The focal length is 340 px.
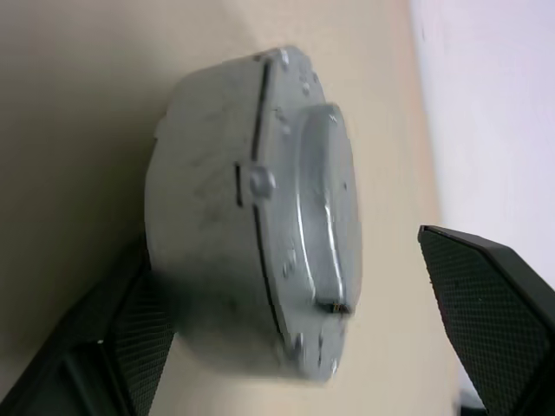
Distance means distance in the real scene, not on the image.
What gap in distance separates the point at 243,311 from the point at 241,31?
109mm

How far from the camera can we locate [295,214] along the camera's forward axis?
6.9cm

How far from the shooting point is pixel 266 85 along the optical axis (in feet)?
0.22

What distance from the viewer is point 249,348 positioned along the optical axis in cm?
6.8

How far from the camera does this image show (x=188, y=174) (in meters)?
0.07

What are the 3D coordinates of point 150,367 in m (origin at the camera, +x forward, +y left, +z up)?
(0.071, 0.026, -0.033)

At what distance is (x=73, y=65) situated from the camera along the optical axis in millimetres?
76

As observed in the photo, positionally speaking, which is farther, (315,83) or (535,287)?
(315,83)

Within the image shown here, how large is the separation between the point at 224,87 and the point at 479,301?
0.232 ft

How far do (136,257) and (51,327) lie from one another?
0.02m

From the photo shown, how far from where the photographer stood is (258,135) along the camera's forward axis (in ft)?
0.20

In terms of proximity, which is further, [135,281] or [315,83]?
[315,83]

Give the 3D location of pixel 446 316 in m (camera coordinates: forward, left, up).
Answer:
(0.086, -0.043, -0.027)

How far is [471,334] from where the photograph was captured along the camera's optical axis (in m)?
0.08

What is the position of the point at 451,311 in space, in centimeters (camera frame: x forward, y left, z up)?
(8.4, -4.3, -2.5)

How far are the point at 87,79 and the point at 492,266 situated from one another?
0.319 feet

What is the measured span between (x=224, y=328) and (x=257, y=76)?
51 mm

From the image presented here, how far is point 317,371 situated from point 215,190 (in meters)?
0.05

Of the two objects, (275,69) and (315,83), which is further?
(315,83)

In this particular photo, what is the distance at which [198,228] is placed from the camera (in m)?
0.06

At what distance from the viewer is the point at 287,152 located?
69mm
